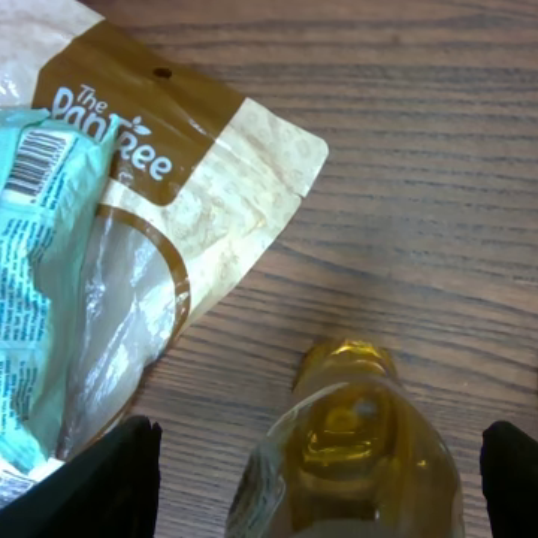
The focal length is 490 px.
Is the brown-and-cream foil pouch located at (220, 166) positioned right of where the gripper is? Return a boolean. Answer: False
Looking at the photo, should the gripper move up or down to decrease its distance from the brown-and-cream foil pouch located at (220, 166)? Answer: up
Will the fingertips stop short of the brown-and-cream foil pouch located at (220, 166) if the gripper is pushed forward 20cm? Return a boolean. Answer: False
